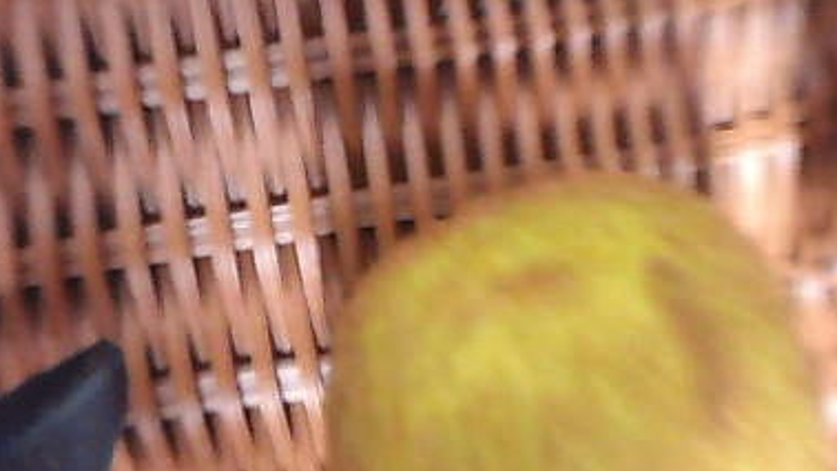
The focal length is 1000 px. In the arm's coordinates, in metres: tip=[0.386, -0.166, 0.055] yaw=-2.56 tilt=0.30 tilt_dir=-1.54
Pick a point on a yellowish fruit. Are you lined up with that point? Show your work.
Yellowish fruit: at (587, 445)
Spot straight below the gripper: (509, 363)
Error right in the image ~ 0.002 m
Error up in the image ~ 0.002 m
Image right, in the arm's axes = (cos(yaw), sin(yaw)) = (cos(-2.56), sin(-2.56)) = (-0.836, -0.549)
Image up, in the arm's axes = (-sin(yaw), cos(yaw)) = (0.549, -0.836)
Move = error right * image right + error up * image up = 0.002 * (-0.836, -0.549) + 0.002 * (0.549, -0.836) = (-0.001, -0.003) m
Goal = tip + move = (0.386, -0.166) + (-0.001, -0.003) = (0.385, -0.169) m
Length of the move = sqrt((-0.001)**2 + (-0.003)**2) = 0.003 m
Lined up (within 0.02 m)? 0.003 < 0.02, so yes
